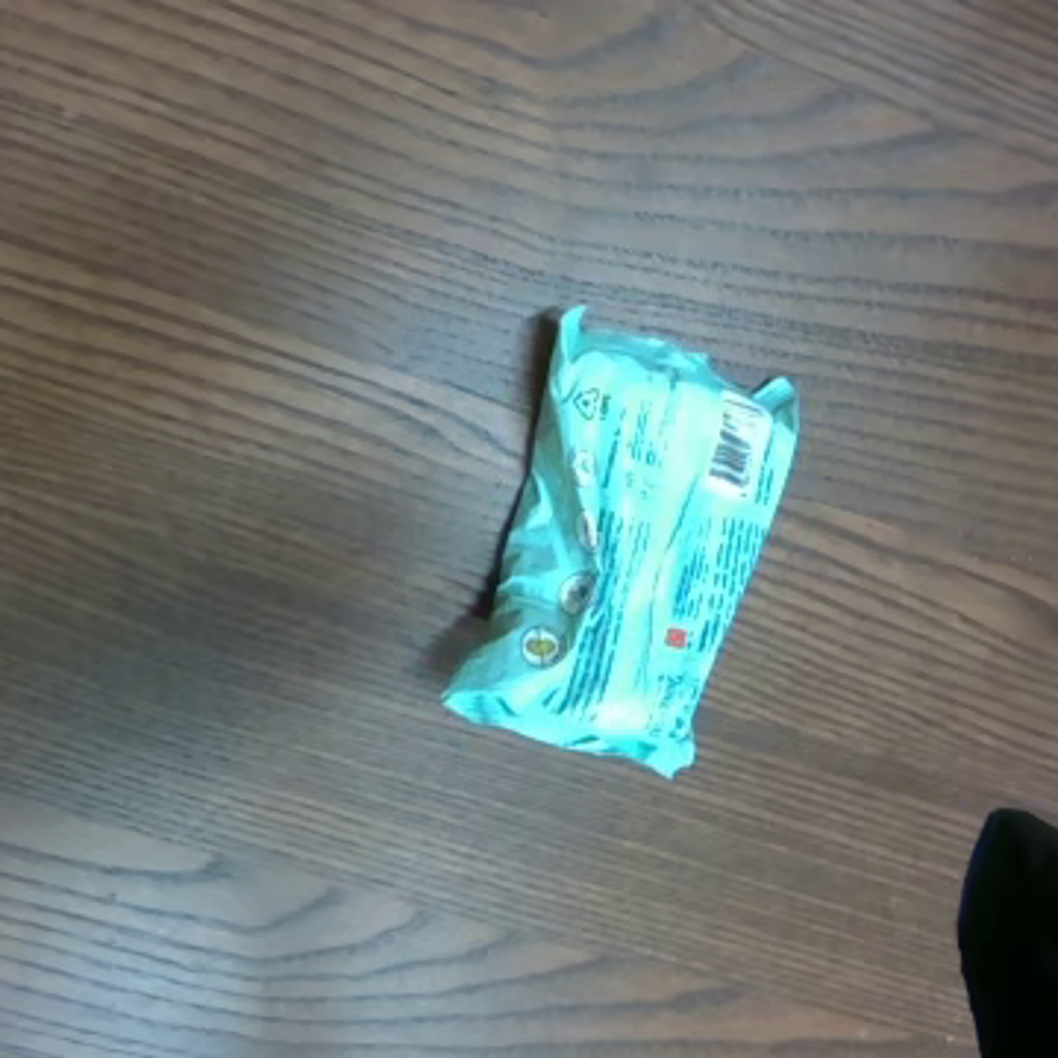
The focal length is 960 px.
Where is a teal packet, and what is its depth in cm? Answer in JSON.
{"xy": [665, 445], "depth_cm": 26.9}
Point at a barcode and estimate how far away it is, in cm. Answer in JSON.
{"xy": [742, 415], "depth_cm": 27.3}
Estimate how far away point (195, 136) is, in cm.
27.1
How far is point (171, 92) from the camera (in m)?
0.27
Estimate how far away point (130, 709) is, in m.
0.29
